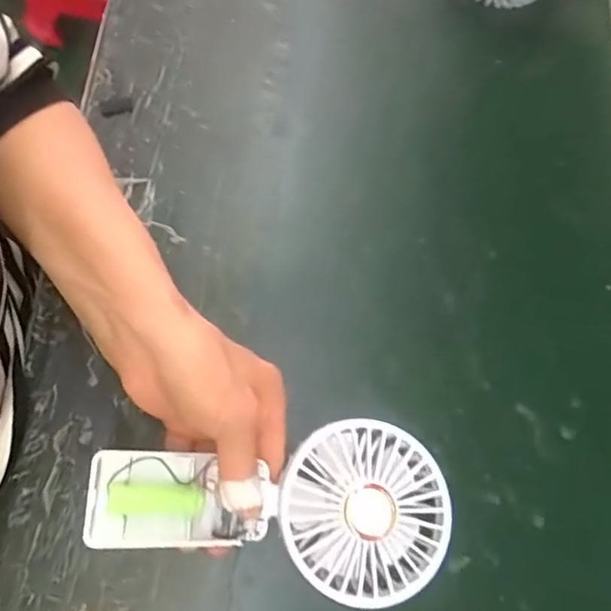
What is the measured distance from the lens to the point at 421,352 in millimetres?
359

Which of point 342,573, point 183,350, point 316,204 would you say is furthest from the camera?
point 316,204

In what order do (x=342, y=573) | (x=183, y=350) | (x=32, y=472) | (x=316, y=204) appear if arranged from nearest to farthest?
(x=183, y=350), (x=342, y=573), (x=32, y=472), (x=316, y=204)

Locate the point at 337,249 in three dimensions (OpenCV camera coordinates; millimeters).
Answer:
(19, -38, 366)

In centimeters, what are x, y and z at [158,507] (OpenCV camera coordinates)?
(-7.5, 10.1, 27.9)

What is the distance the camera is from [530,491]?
34.8cm

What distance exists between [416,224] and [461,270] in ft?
0.140

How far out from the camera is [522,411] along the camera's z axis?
36.1 cm

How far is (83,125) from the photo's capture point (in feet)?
1.039

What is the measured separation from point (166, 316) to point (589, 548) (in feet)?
0.901

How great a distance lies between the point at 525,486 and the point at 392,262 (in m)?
0.154

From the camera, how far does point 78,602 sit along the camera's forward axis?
0.979ft

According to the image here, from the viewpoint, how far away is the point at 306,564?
27.9 centimetres

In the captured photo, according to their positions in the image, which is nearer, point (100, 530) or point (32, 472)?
point (100, 530)

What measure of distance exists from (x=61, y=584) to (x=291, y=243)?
0.239 m

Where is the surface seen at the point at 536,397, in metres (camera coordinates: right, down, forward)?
(0.140, 0.056, 0.364)

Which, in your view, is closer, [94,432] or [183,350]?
[183,350]

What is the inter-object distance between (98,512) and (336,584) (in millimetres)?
122

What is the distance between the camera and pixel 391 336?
356mm

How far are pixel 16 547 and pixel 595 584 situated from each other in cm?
32.2

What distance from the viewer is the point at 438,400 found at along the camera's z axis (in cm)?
35.4

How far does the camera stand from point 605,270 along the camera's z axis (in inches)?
15.26
